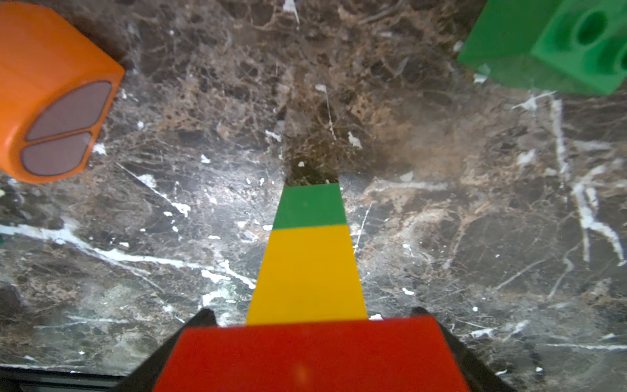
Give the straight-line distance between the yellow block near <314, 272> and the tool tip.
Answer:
Roughly 34 mm
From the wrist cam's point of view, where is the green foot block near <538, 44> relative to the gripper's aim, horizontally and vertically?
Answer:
Right: 64 mm, up: 96 mm
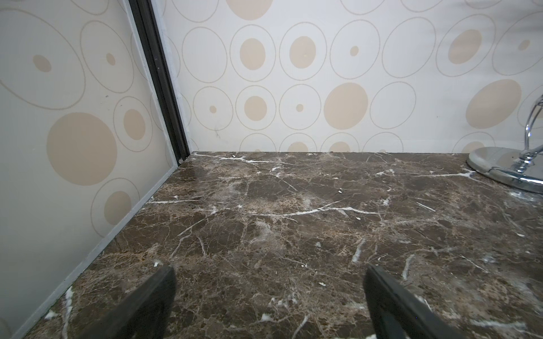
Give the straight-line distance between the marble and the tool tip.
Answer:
Roughly 184 mm
